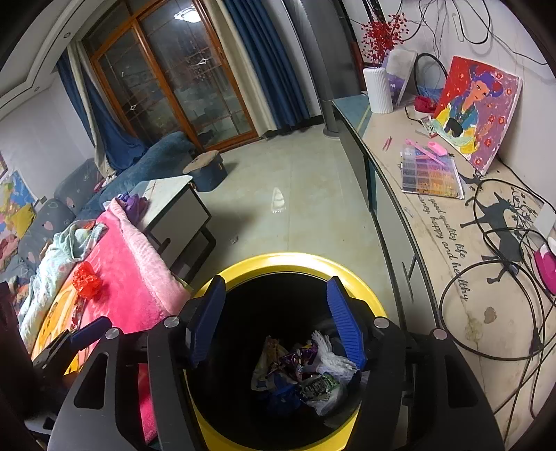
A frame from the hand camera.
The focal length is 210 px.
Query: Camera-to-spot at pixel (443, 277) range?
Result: Roughly 24.2 cm from the viewpoint.
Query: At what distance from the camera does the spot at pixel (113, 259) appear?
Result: The spot at pixel (113, 259) sits about 35.8 cm away.
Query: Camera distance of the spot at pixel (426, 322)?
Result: It's about 27.1 cm away.
